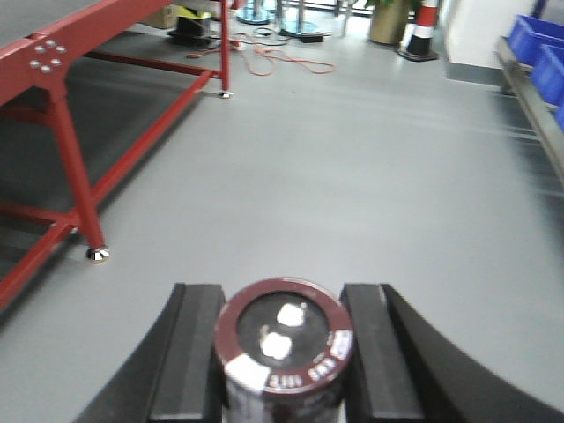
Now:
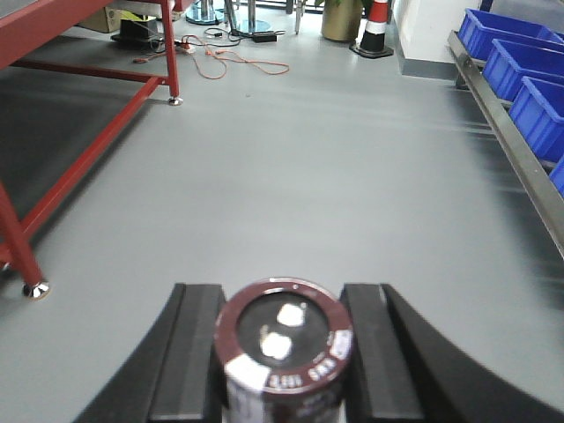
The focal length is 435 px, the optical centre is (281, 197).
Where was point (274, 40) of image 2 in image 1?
[321, 40]
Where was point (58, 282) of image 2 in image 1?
[117, 249]
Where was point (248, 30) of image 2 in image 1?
[296, 30]
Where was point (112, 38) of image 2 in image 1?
[168, 34]
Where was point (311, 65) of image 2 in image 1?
[356, 66]
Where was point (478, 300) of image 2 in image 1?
[511, 294]
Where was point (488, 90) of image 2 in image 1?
[535, 94]
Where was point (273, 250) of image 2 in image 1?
[313, 235]
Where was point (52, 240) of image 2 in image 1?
[112, 212]
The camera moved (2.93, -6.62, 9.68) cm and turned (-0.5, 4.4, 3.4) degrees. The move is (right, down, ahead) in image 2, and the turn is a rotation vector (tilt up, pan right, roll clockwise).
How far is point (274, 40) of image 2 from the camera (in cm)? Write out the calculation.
Same point in image 1: (321, 40)
Lens distortion: small
Without the rotation = (321, 40) rotated by (0.5, -4.4, -3.4) degrees = (278, 35)
Shift in y = 35 - 40 = -5 px, too small to triangulate
Estimated depth ≈ 339.9 cm
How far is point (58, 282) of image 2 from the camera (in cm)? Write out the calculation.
Same point in image 1: (117, 249)
Lens distortion: small
Without the rotation = (117, 249) rotated by (0.5, -4.4, -3.4) degrees = (81, 258)
Shift in y = 258 - 282 = -24 px
Pixels from centre = 258 - 197 = 61 px
Depth = (focal length × move down - pixels from centre × move ahead) / shift = (435 × (-6.62) - 61 × 9.68) / (-24) = (-2879.7 - 590.48) / (-24) = -3470.18 / (-24) = 144.6 cm
